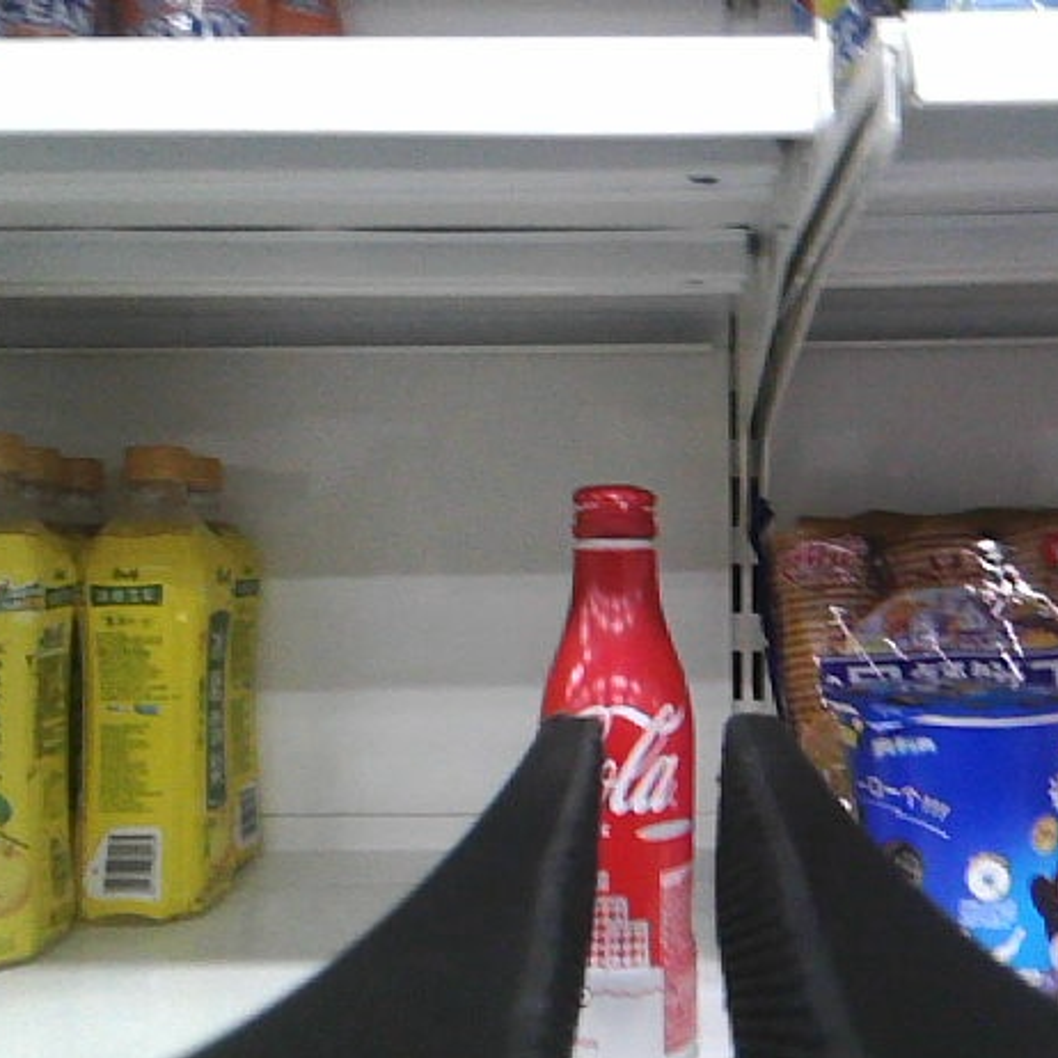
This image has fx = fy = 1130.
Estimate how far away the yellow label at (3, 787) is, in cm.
46.5
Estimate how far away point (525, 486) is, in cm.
66.0
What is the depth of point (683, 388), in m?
0.667
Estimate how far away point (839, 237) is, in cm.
37.6
